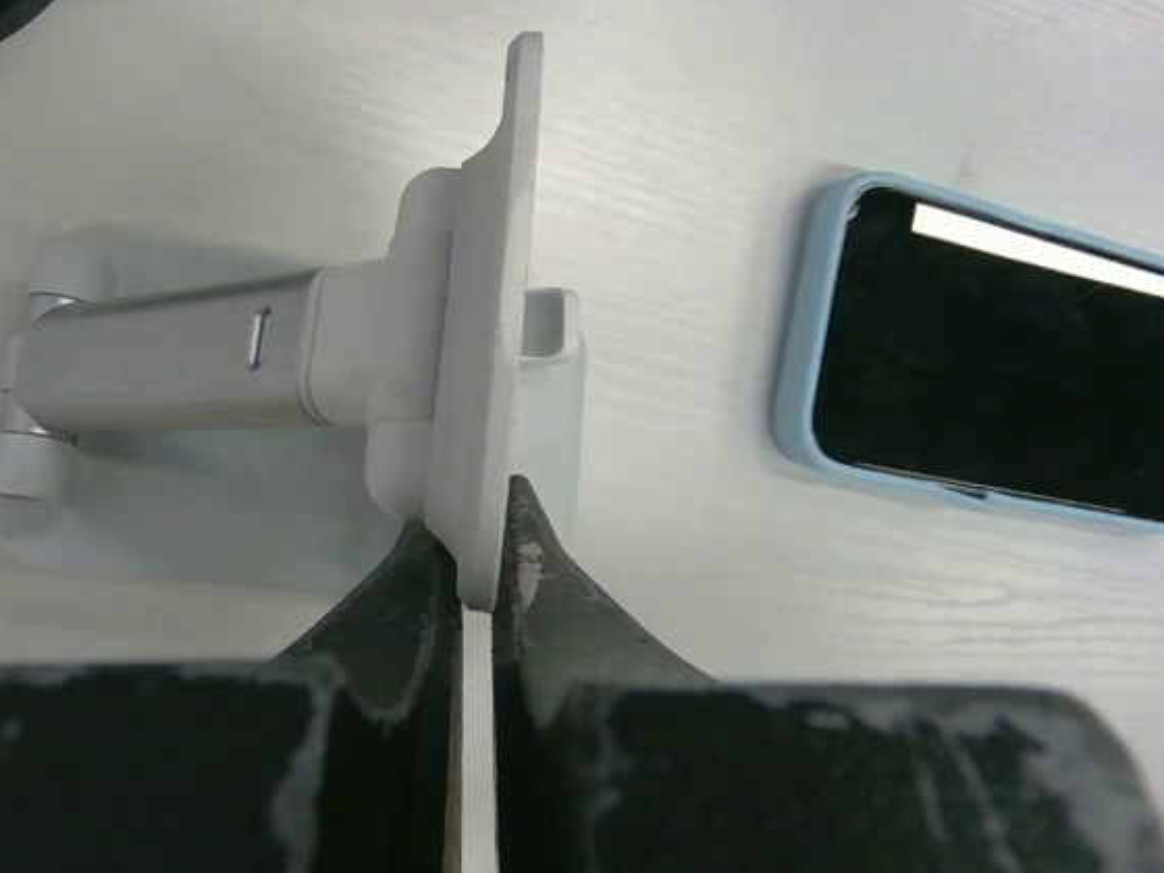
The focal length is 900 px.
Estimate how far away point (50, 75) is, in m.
0.17
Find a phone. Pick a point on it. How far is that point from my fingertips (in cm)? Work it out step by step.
Where the fingertips would meet: pixel (480, 495), depth ~ 14.9 cm
Phone: pixel (1013, 371), depth ~ 23.3 cm
Ahead = object depth - fingertip depth = 23.3 - 14.9 = 8.4 cm
Right of the fingertips ~ 13.8 cm
Down from the fingertips ~ -2.2 cm
Straight-line distance = sqrt(ahead**2 + right**2 + down**2) = sqrt(8.4**2 + 13.8**2 + (-2.2)**2) = 16.3 cm
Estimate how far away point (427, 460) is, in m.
0.10
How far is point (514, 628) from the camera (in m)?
0.09
